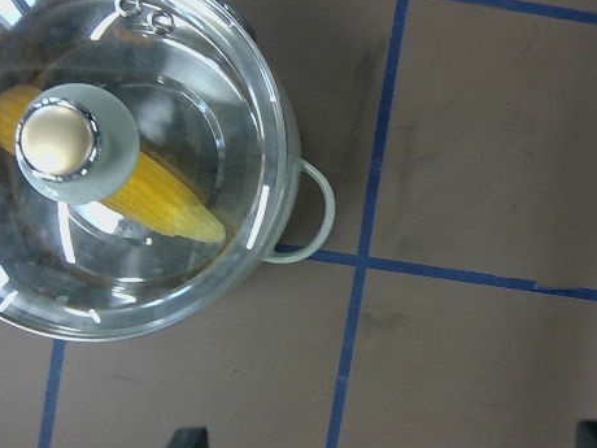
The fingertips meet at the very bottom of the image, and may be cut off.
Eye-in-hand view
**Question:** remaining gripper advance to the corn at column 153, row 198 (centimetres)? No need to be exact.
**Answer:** 26 centimetres

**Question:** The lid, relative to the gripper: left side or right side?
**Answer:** Left

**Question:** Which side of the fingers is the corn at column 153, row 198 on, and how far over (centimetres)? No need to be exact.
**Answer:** Left 14 centimetres

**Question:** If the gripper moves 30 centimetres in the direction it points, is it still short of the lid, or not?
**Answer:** No

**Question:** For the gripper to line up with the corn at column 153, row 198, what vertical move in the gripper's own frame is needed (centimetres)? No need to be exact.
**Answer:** Up 5 centimetres

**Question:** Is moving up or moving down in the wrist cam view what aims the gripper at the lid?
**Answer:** Up

